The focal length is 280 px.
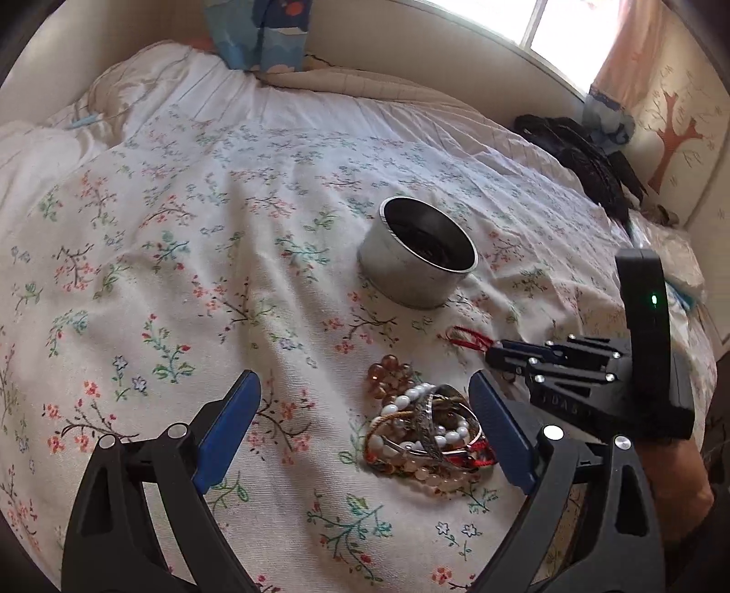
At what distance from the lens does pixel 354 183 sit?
0.331m

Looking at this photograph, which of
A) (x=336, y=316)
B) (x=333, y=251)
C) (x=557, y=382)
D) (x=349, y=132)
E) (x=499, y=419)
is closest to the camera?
(x=499, y=419)

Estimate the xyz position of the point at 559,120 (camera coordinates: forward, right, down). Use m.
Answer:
(0.790, 0.831, -0.748)

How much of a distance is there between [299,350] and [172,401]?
0.088 metres

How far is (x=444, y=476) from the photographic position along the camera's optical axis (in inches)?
5.32

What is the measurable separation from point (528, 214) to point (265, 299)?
0.432 m

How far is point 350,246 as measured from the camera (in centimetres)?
25.5

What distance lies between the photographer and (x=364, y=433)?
5.95 inches

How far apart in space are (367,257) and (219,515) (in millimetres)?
216

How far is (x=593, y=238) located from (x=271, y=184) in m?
0.679

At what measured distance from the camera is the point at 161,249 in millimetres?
180

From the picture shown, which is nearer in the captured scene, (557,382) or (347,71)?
(557,382)

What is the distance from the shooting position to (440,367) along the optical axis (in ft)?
0.653

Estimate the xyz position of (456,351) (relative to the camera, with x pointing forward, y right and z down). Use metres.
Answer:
(0.213, 0.074, 0.043)

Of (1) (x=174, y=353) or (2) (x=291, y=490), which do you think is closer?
(2) (x=291, y=490)

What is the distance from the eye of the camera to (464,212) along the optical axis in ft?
1.080

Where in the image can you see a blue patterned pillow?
(259, 32)

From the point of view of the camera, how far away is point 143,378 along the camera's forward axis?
127 mm
